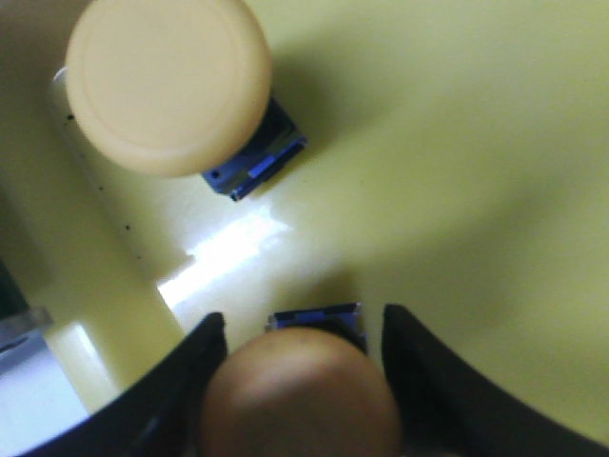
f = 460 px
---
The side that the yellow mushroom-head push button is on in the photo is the left.
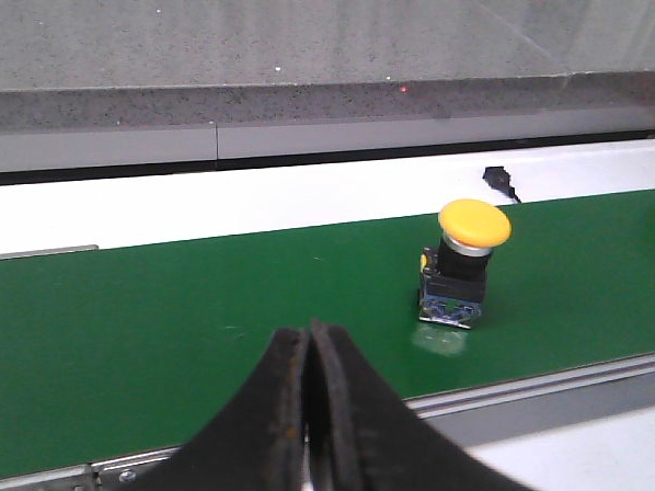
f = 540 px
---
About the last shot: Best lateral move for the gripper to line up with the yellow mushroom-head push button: right.
